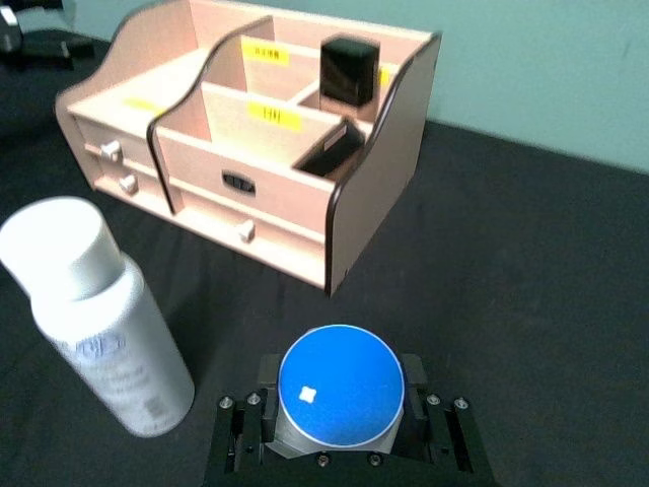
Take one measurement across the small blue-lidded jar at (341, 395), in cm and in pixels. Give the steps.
Actual span ≈ 4.7 cm
Endpoints: (277, 384), (404, 406)
Apparent span = √((404 − 277)² + (406 − 384)²) = 129 px
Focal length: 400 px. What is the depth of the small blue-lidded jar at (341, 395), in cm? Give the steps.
Depth = focal length × actual span / apparent span = 400 × 4.7 / 129 = 14.6 cm
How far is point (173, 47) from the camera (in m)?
0.43
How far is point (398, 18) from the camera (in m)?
0.47
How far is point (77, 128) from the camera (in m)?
0.36
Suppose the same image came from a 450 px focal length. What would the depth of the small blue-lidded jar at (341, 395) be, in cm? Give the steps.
Depth = focal length × actual span / apparent span = 450 × 4.7 / 129 = 16.4 cm
